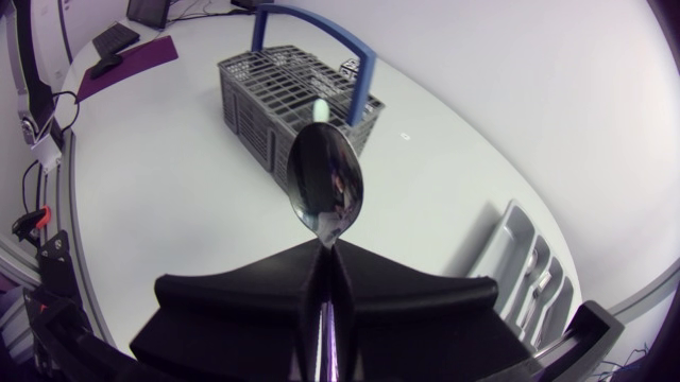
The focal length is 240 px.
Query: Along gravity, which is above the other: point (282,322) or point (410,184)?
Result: Point (282,322)
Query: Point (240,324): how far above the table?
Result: ~24.2 centimeters
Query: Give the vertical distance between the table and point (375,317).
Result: ~24.9 centimeters
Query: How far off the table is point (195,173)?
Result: ~0.0 centimeters
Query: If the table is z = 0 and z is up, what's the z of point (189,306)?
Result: ~24.2 centimeters
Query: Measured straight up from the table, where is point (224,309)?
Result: ~24.5 centimeters
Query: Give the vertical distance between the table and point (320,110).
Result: ~14.7 centimeters
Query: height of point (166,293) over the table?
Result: ~24.2 centimeters
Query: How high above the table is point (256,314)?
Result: ~24.6 centimeters
